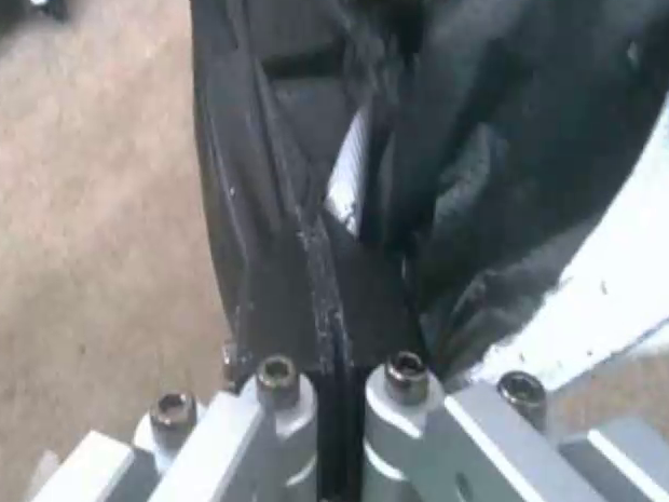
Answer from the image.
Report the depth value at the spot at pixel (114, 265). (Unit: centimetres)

63.5 centimetres.

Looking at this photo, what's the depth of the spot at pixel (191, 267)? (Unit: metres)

0.624 metres.

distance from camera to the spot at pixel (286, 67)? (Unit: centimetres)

15.1 centimetres.

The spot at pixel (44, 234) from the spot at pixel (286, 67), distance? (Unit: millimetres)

640 millimetres.

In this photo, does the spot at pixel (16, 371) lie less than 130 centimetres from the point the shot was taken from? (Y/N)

Y.

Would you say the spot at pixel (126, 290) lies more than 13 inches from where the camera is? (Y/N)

Y.

